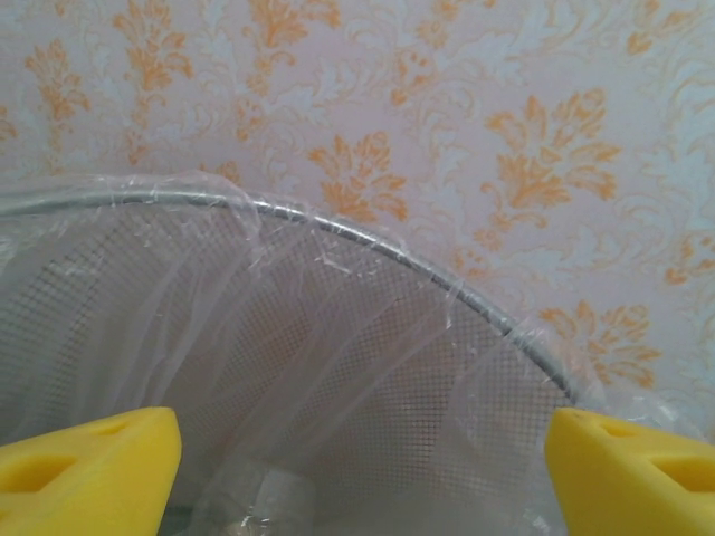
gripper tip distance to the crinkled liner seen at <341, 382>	14 cm.
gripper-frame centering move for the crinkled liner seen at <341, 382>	1 cm left; 9 cm down.
